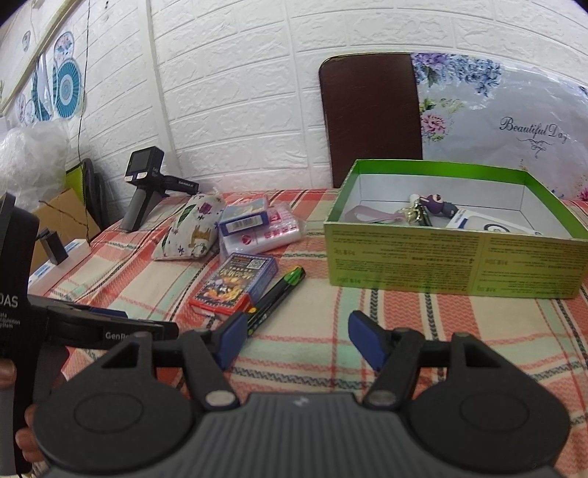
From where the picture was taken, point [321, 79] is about 41.5 centimeters away.
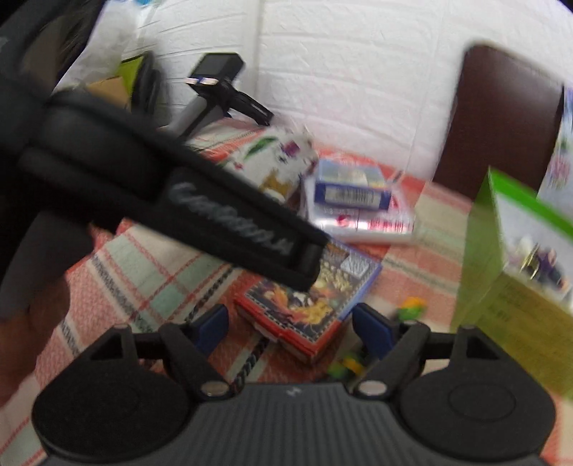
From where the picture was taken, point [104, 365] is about 5.4 centimeters away.
